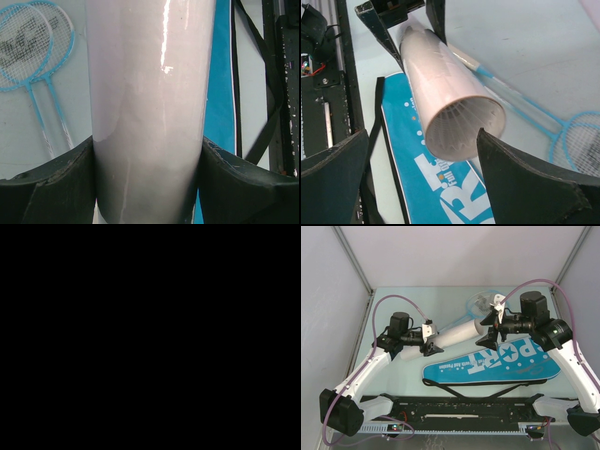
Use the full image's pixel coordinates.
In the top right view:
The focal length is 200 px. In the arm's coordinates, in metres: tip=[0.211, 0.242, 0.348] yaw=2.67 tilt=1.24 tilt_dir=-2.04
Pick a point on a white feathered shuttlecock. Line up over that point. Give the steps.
White feathered shuttlecock: pixel (462, 128)
Spot straight below the gripper: (422, 135)
Offset right in the picture ≈ 0.036 m
Offset up in the picture ≈ 0.013 m
Picture right, in the arm's axes = (cos(yaw), sin(yaw)) = (cos(2.67), sin(2.67)) = (-0.891, 0.454)
Picture up, in the arm's axes = (-sin(yaw), cos(yaw)) = (-0.454, -0.891)
Move = offset right * picture right + offset up * picture up = 0.036 * (-0.891, 0.454) + 0.013 * (-0.454, -0.891) = (-0.038, 0.005) m
New position = tip + move = (0.211, 0.242) + (-0.038, 0.005) = (0.173, 0.247) m
Length of the move = sqrt((-0.038)^2 + 0.005^2) = 0.038 m
Already lined up (within 0.02 m)? 0.038 >= 0.02, so no
